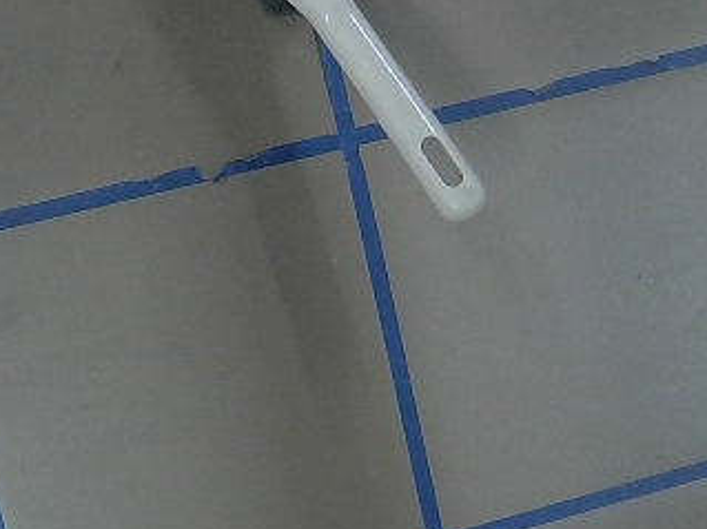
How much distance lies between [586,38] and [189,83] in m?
0.227

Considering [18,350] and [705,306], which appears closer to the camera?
[18,350]

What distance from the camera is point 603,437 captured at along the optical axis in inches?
24.37

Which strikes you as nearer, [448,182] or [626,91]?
[448,182]

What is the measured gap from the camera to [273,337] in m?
0.570

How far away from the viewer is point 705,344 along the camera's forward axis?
630 mm

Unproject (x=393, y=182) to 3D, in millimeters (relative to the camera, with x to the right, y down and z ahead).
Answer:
(22, -46, 580)

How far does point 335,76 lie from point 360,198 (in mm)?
69

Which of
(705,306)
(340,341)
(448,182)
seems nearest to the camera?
(448,182)

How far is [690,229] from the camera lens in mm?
622

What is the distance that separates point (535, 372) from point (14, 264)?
0.301 m

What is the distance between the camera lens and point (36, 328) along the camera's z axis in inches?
21.25

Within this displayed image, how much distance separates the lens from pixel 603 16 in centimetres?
60.1

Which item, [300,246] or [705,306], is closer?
[300,246]

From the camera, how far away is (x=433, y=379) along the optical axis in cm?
59.3

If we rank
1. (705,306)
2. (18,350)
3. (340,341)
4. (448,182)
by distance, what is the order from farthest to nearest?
(705,306), (340,341), (18,350), (448,182)

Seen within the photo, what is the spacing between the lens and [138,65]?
54.3cm

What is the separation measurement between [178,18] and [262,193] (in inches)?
4.13

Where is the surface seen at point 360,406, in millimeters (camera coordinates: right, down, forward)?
(3, 80, 584)

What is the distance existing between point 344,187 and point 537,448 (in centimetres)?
19.1

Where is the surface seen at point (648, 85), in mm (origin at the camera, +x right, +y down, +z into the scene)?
(168, -103, 610)

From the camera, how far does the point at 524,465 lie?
609 mm

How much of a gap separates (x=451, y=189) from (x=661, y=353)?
210 millimetres
